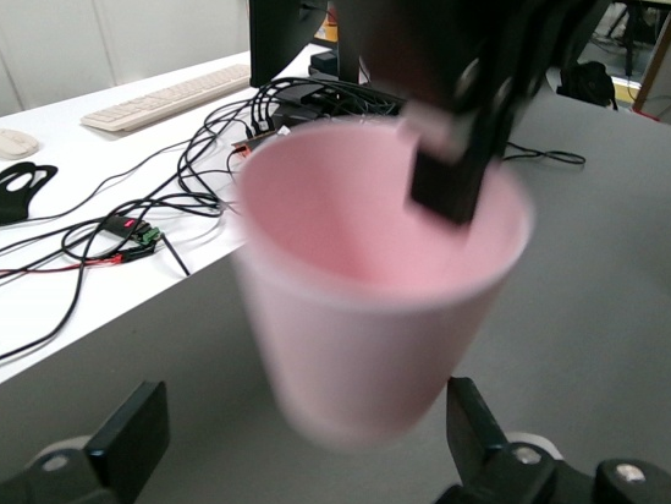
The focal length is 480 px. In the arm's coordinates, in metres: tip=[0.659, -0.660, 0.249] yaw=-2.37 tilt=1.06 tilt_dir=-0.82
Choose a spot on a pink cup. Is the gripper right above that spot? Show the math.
Pink cup: pixel (389, 305)
Where the gripper would land: (307, 409)
Gap right in the image ≈ 0.023 m
Gap up in the image ≈ -0.011 m, ignoring height (the point only appears above the landing spot because of the viewpoint)
Image right, in the arm's axes = (cos(yaw), sin(yaw)) = (cos(-2.37), sin(-2.37)) = (-0.717, -0.697)
Image up, in the arm's axes = (-sin(yaw), cos(yaw)) = (0.697, -0.717)
Move = gap right × image right + gap up × image up = 0.023 × (-0.717, -0.697) + (-0.011) × (0.697, -0.717) = (-0.024, -0.008) m
Target = tip + move = (0.659, -0.660) + (-0.024, -0.008) = (0.635, -0.668) m
Length of the move = √((-0.024)² + (-0.008)²) = 0.025 m
Lined up (within 0.02 m)? 0.025 ≥ 0.02, so no
